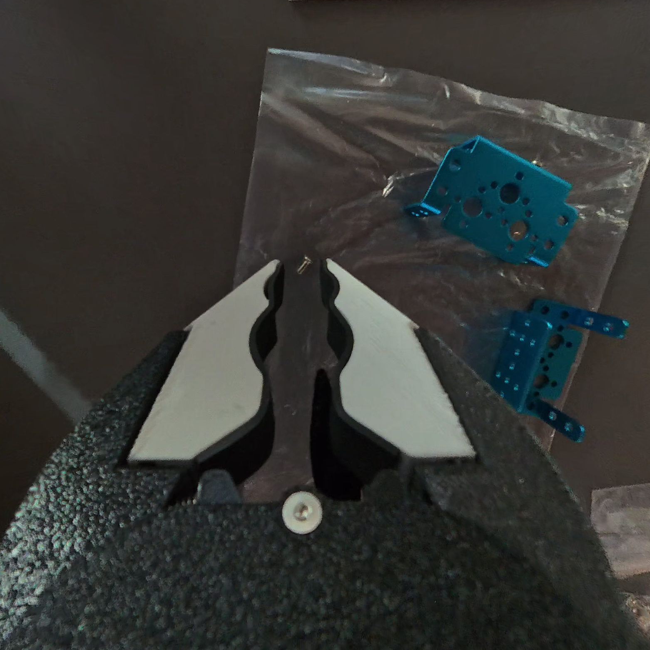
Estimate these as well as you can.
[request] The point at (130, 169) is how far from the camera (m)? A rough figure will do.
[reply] Close to 0.14 m.
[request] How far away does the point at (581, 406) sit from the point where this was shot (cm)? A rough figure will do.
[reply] The point at (581, 406) sits about 19 cm away.
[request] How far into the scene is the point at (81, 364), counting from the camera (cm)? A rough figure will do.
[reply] Looks like 16 cm.
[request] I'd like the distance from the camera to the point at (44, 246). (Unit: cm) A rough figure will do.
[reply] 14 cm from the camera.
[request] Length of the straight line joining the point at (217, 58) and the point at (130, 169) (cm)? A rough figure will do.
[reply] They're about 6 cm apart.
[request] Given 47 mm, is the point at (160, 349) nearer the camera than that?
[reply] no
